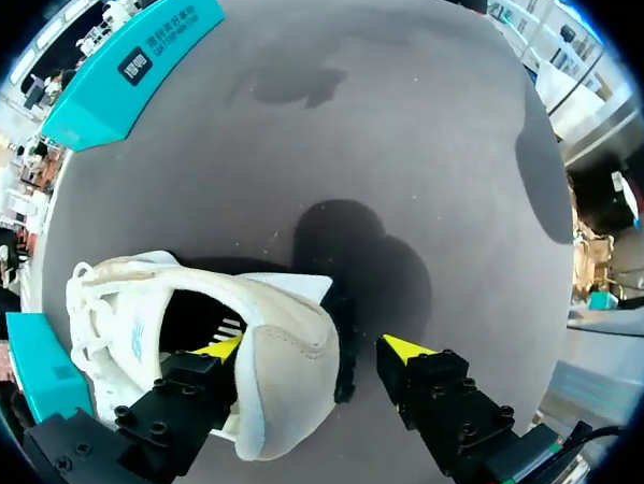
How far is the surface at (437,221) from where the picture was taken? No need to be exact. 17 cm
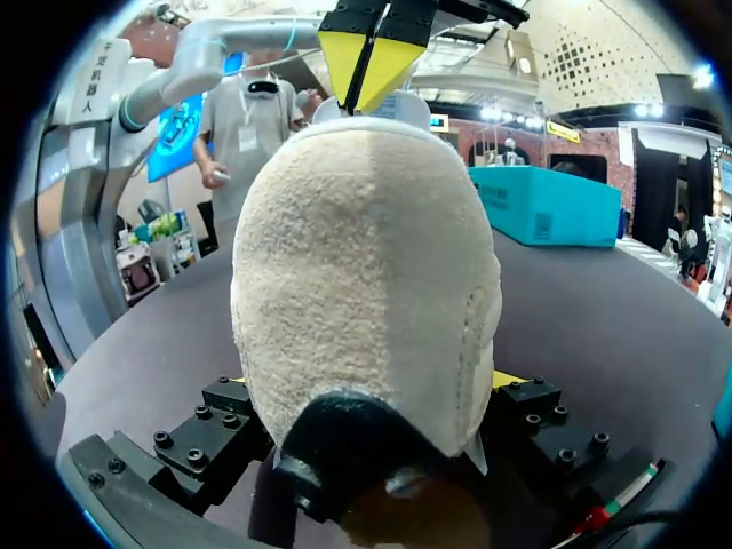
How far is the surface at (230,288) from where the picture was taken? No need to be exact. 27 cm
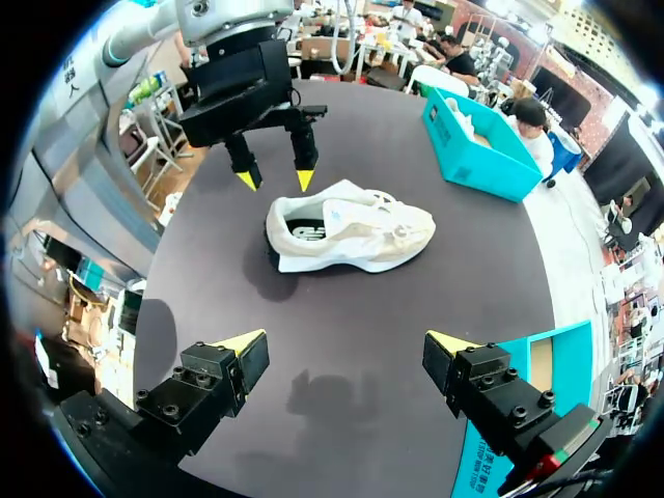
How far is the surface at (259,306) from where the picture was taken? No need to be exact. 33 cm
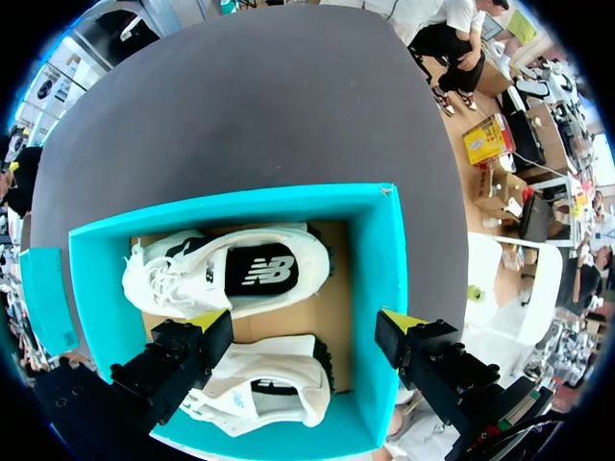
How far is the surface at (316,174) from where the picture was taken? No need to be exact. 27 cm
